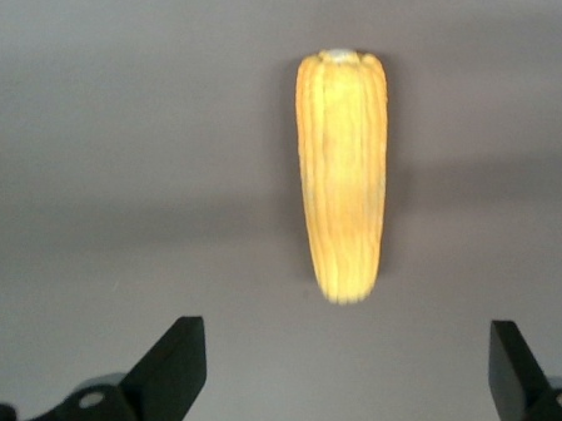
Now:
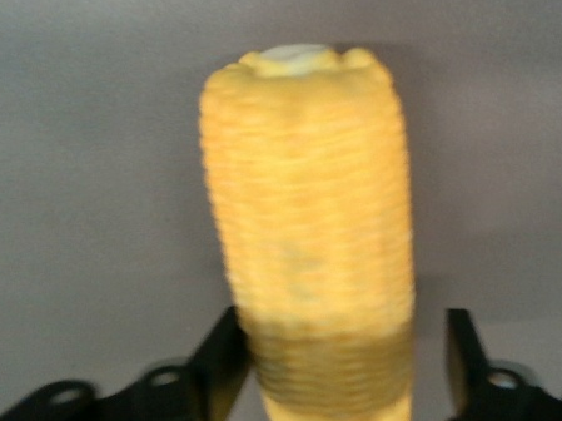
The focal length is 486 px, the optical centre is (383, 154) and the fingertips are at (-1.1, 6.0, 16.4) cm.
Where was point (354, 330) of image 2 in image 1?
[353, 184]
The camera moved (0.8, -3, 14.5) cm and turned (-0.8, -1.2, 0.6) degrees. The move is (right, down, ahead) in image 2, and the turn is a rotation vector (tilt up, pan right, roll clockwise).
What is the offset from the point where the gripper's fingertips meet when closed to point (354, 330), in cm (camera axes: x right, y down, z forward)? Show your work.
Same point in image 1: (353, 184)
Lens distortion: small
Corrected for the turn = (353, 184) rotated by (0.8, 1.2, -0.6) degrees = (364, 177)
Parallax in y = 177 - 330 = -153 px
Pixels from centre = 177 - 154 = 23 px
Depth = (focal length * move down - pixels from centre * move ahead) / parallax = (486 * (-3) - 23 * 14.5) / (-153) = (-1458 - 333.5) / (-153) = -1791.5 / (-153) = 11.7 cm
Right of the camera = (x - centre x) * depth / focal length = (354 - 383) * 11.7 / 486 = -0.7 cm
Down from the camera = (y - centre y) * depth / focal length = (330 - 154) * 11.7 / 486 = 4.2 cm
From the fingertips = (right, down, depth) - fingertips = (-0.7, 4.2, 11.7) - (-1.1, 6.0, 16.4) = (0.4, -1.8, -4.7) cm
Between the fingers? no
